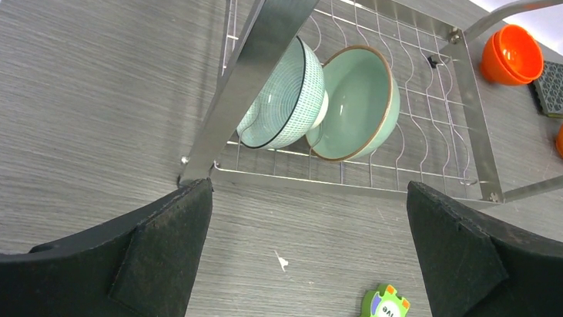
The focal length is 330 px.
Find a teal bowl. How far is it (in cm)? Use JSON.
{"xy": [356, 126], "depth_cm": 33.1}
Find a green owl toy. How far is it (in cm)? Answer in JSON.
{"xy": [385, 307], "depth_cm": 36.1}
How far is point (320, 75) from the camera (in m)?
0.289
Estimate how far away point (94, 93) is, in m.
0.321
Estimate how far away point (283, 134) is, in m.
0.278
